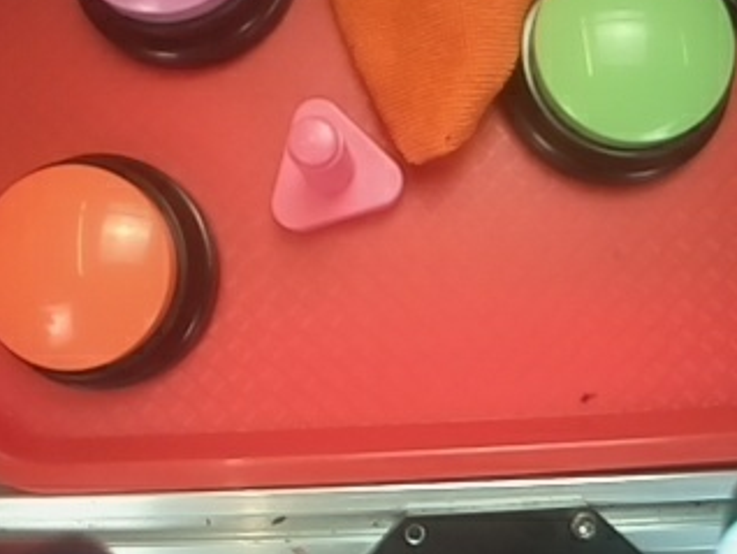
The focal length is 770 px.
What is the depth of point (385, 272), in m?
0.288
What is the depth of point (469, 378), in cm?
28.8
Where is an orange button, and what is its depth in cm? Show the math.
Pixel: (73, 251)
Opposite edges: (0, 341), (146, 195)
Size in the image = √((146 − 0)² + (341 − 195)²) = 206 px
True size ≈ 7.1 cm
Distance = focal length × true size / size in the image = 770 × 7.1 / 206 = 26.5 cm
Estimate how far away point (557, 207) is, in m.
0.291
